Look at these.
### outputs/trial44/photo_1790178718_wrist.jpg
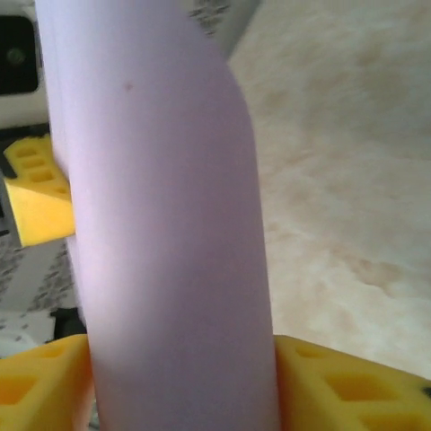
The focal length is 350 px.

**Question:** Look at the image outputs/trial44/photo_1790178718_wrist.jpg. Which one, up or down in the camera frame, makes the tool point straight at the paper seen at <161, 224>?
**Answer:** The gripper should go up.

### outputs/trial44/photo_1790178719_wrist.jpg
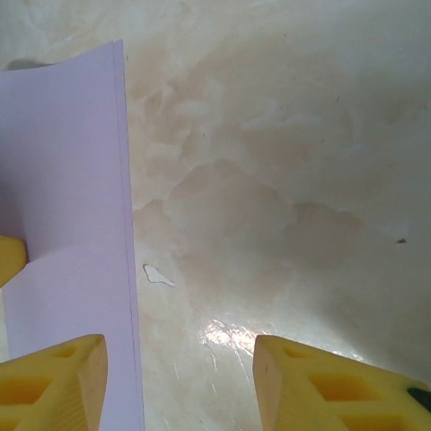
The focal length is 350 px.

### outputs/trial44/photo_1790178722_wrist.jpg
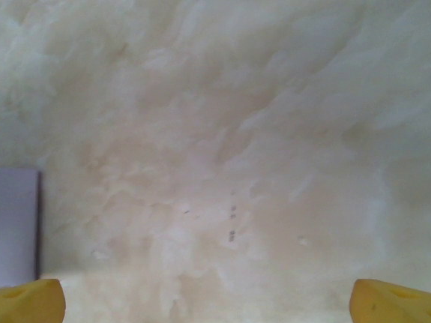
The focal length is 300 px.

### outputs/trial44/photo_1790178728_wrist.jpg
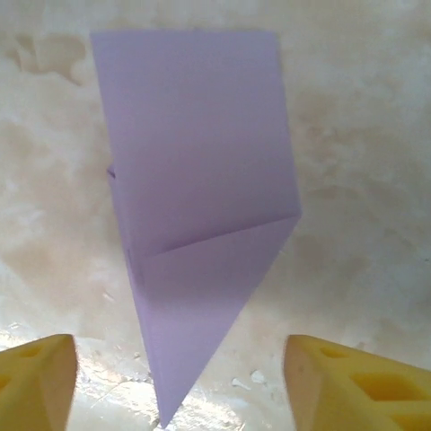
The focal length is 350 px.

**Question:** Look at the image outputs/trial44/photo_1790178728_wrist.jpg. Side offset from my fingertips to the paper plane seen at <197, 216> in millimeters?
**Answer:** 10 millimeters to the right or so.

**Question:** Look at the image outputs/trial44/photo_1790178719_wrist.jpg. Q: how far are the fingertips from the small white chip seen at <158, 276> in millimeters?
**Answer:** roughly 52 millimeters

